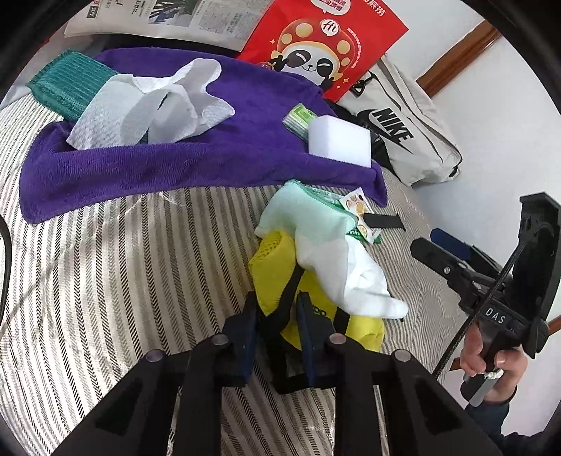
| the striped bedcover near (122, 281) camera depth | 96 millimeters |
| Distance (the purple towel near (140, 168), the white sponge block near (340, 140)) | 188 millimeters |
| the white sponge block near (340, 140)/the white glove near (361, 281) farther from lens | The white sponge block |
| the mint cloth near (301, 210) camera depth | 153 millimeters |
